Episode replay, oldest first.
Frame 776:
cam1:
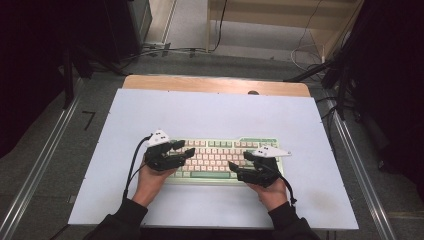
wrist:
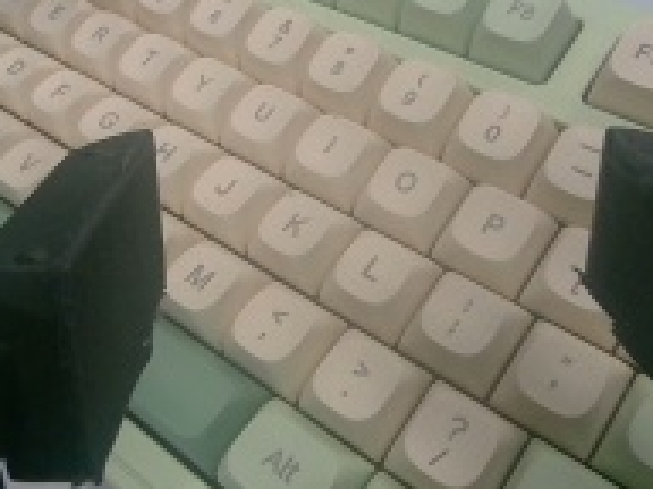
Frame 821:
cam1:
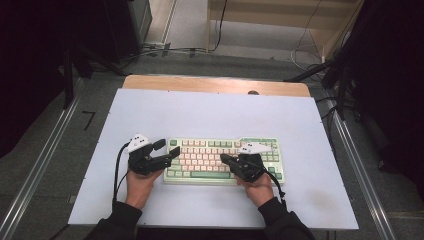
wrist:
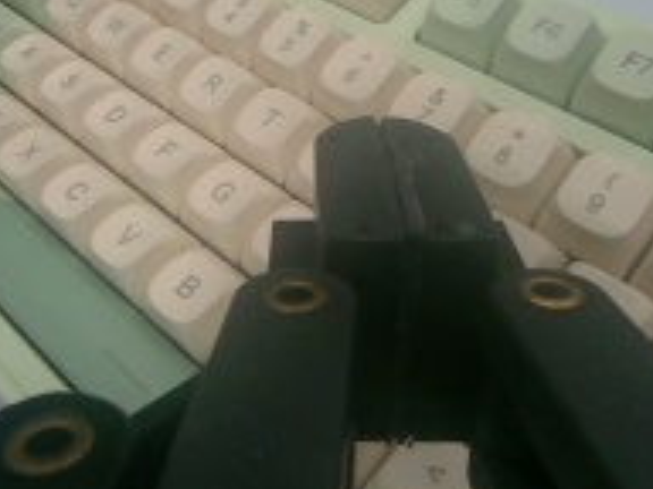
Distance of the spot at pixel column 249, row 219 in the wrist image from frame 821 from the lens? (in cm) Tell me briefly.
I'd say 14.0cm.

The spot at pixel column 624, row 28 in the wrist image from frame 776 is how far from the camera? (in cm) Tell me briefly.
Close to 15.2cm.

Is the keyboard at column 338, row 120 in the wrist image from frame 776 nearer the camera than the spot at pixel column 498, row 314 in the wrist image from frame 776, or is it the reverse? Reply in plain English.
the spot at pixel column 498, row 314 in the wrist image from frame 776

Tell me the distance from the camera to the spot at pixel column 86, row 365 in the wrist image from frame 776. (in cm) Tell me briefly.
Roughly 7.2cm.

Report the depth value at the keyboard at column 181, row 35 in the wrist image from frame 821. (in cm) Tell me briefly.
16.9cm from the camera.

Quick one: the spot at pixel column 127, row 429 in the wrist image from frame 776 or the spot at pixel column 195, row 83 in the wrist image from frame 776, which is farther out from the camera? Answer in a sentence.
That's the spot at pixel column 195, row 83 in the wrist image from frame 776.

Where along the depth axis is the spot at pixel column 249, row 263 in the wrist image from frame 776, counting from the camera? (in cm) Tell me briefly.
Somewhere near 14.8cm.

